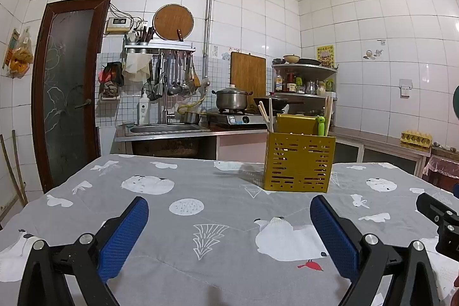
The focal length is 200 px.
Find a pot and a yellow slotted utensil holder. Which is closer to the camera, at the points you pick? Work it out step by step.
Pot: pixel (231, 98), depth ≈ 143.7 cm
Yellow slotted utensil holder: pixel (298, 163), depth ≈ 39.9 cm
Comparison: 39.9 < 143.7
Closer: yellow slotted utensil holder
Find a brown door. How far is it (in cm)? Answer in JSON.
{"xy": [68, 83], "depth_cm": 112.3}
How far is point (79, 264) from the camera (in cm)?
4.6
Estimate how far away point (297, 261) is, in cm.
20.0
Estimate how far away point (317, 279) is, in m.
0.166
